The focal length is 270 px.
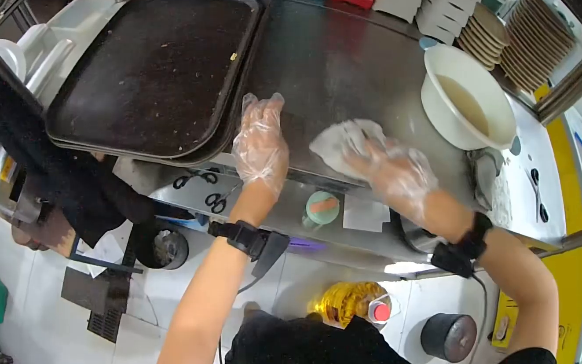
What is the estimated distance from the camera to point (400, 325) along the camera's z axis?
124.5 centimetres

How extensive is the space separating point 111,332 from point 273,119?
1423 millimetres

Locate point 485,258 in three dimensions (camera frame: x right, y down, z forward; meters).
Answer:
(0.249, 0.090, 0.266)

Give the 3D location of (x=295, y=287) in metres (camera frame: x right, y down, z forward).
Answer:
(0.029, 0.499, 1.222)

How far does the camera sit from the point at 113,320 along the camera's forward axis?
1.029 meters

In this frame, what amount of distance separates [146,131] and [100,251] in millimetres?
986

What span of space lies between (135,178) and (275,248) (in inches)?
25.98

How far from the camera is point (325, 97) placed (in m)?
0.470

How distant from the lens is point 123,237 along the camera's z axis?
1016 mm

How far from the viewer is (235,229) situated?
1.127 feet

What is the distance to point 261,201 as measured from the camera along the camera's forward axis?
1.199 feet

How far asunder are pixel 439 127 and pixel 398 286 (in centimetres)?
123.2

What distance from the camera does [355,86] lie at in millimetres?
494

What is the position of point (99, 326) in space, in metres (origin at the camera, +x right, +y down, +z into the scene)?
(-0.991, 0.760, 1.006)

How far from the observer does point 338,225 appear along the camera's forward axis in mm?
868

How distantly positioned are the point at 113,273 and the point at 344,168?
3.906ft

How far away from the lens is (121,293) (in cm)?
105.8
